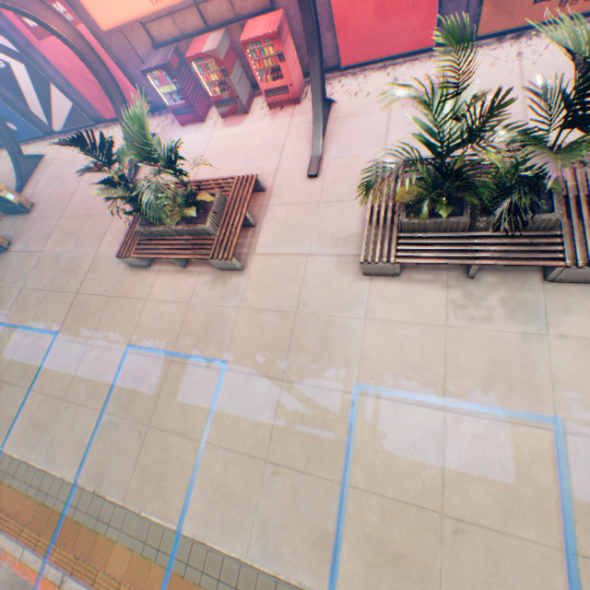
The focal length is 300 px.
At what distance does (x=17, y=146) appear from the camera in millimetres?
13266

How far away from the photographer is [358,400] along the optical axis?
5.50 meters

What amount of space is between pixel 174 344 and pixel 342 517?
516cm

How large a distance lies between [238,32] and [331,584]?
13.3 m

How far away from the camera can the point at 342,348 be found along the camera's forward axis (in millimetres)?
5969

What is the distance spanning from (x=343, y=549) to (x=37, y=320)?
10788mm

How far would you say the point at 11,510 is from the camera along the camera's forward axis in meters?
7.05

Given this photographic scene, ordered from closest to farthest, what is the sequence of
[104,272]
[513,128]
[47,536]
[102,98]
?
[513,128], [47,536], [104,272], [102,98]

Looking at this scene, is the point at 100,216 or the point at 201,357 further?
the point at 100,216

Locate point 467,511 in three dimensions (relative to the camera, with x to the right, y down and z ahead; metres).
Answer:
(2.58, 3.23, 4.41)

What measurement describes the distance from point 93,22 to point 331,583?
617 inches

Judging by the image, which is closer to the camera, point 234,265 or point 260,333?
point 260,333

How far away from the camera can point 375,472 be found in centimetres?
497

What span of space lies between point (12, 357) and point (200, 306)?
680 centimetres

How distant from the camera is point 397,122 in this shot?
25.7 ft

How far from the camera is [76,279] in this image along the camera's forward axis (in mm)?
9695

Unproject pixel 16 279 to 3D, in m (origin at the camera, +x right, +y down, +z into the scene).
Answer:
(-10.26, -0.56, 10.85)

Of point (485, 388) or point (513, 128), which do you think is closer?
point (513, 128)

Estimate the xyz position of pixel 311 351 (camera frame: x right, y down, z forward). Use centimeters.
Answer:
(34, 118, 616)

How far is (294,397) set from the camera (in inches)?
232

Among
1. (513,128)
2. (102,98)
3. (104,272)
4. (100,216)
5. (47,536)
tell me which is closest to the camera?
(513,128)

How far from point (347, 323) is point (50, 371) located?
28.0ft

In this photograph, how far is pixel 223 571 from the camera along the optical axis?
5.16 metres
